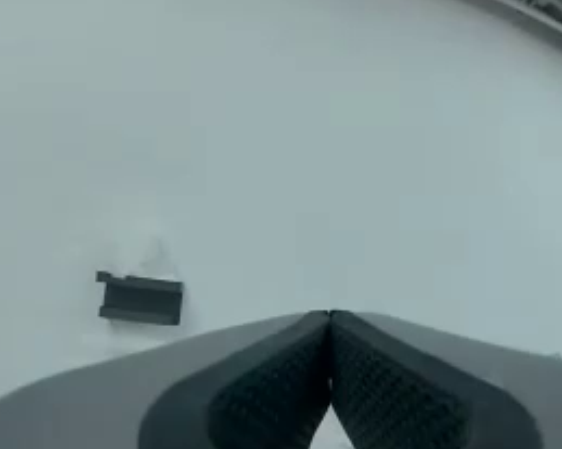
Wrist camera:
Query: Depth of the spot at (x=283, y=98) from the viewer? Answer in centimeters.
Result: Around 90.1 cm
Query: What distance is the spot at (x=96, y=72) from the camera at? Answer in centimeters.
Result: Around 79.4 cm
Query: Could you figure out which of the black bracket located at (x=137, y=296) and the spot at (x=419, y=224) is farther away?
Result: The spot at (x=419, y=224)
Query: does the spot at (x=287, y=241) sit closer to the lens than the spot at (x=152, y=276) does
Answer yes or no.
Result: No
Query: In this picture, how far from the camera is the spot at (x=250, y=168)? Answer in centimeters.
Result: Around 84.2 cm
Query: Give the depth of the spot at (x=244, y=53) relative to the camera. Answer in centimeters.
Result: Around 90.3 cm
Query: How far is the black bracket located at (x=137, y=296) from the spot at (x=283, y=98)? Answer in centimeters.
Result: Around 64.2 cm
